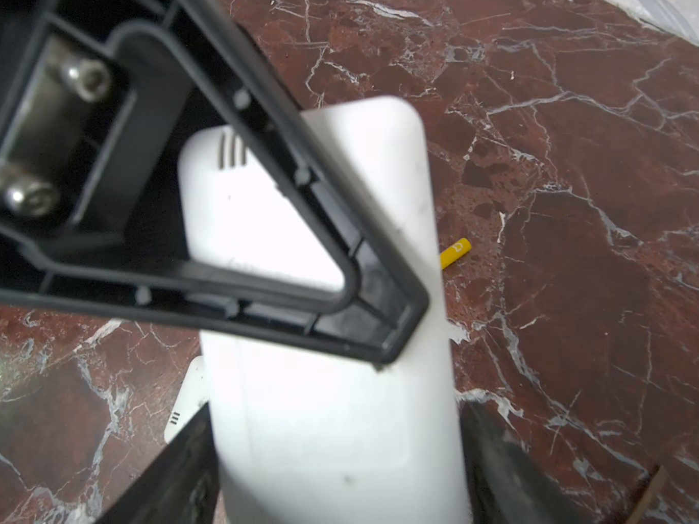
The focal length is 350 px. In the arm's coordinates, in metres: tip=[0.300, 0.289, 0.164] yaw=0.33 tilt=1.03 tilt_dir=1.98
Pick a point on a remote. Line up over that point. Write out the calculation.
Remote: pixel (326, 389)
Where the gripper would land: (333, 417)
Offset right in the image ≈ 0.003 m
Offset up in the image ≈ 0.002 m
Image right, in the arm's axes = (cos(yaw), sin(yaw)) = (cos(0.33), sin(0.33)) = (0.946, 0.324)
Image up, in the arm's axes = (-sin(yaw), cos(yaw)) = (-0.324, 0.946)
Move = offset right × image right + offset up × image up = 0.003 × (0.946, 0.324) + 0.002 × (-0.324, 0.946) = (0.002, 0.003) m
Goal = tip + move = (0.300, 0.289) + (0.002, 0.003) = (0.302, 0.292) m
Distance to move = √(0.002² + 0.003²) = 0.004 m
Lined up to begin with (within 0.02 m)? 0.004 < 0.02, so yes
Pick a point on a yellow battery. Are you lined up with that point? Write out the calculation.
Yellow battery: pixel (455, 252)
Where the gripper would land: (333, 417)
Offset right in the image ≈ 0.077 m
Offset up in the image ≈ 0.112 m
Image right, in the arm's axes = (cos(yaw), sin(yaw)) = (cos(0.33), sin(0.33)) = (0.946, 0.324)
Image up, in the arm's axes = (-sin(yaw), cos(yaw)) = (-0.324, 0.946)
Move = offset right × image right + offset up × image up = 0.077 × (0.946, 0.324) + 0.112 × (-0.324, 0.946) = (0.037, 0.131) m
Goal = tip + move = (0.300, 0.289) + (0.037, 0.131) = (0.337, 0.420) m
Distance to move = √(0.037² + 0.131²) = 0.136 m
Lined up (within 0.02 m)? 0.136 ≥ 0.02, so no
